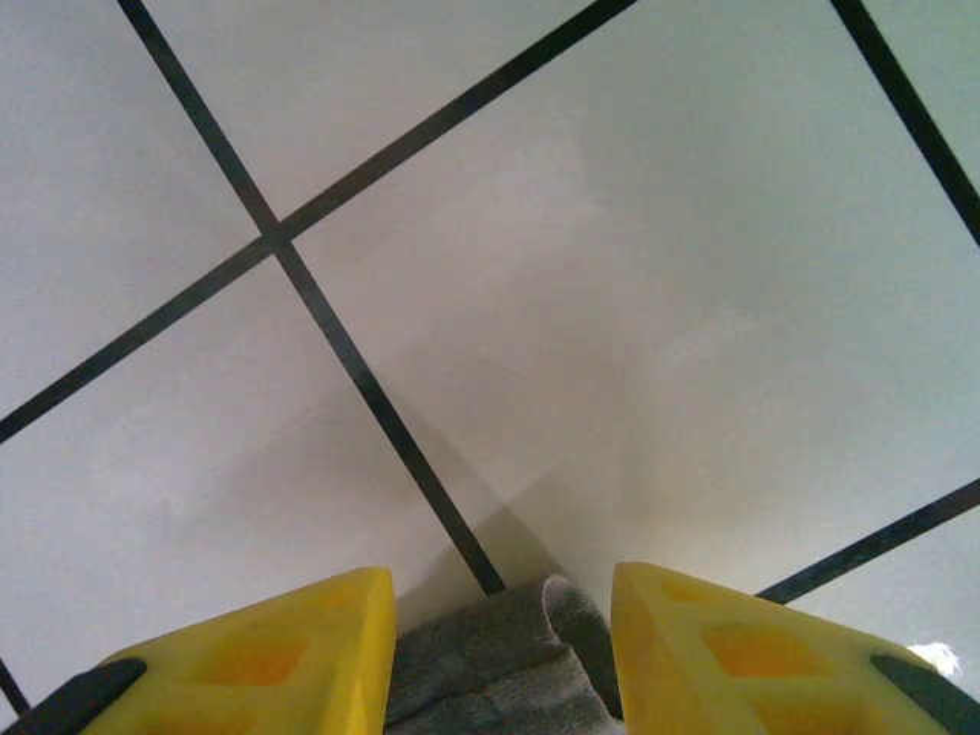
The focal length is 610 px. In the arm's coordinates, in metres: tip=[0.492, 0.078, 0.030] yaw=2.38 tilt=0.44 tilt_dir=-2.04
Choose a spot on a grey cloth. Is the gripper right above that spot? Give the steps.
Grey cloth: at (518, 662)
Where the gripper would land: (514, 559)
Offset right in the image: about 0.001 m
Offset up in the image: about -0.014 m
Image right, in the arm's axes = (cos(yaw), sin(yaw)) = (cos(2.38), sin(2.38)) = (-0.724, 0.690)
Image up, in the arm's axes = (-sin(yaw), cos(yaw)) = (-0.690, -0.724)
Move = offset right * image right + offset up * image up = 0.001 * (-0.724, 0.690) + (-0.014) * (-0.690, -0.724) = (0.009, 0.011) m
Target = tip + move = (0.492, 0.078) + (0.009, 0.011) = (0.501, 0.089) m
Distance to move = sqrt(0.009^2 + 0.011^2) = 0.014 m
Lined up (within 0.02 m)? 0.014 < 0.02, so yes
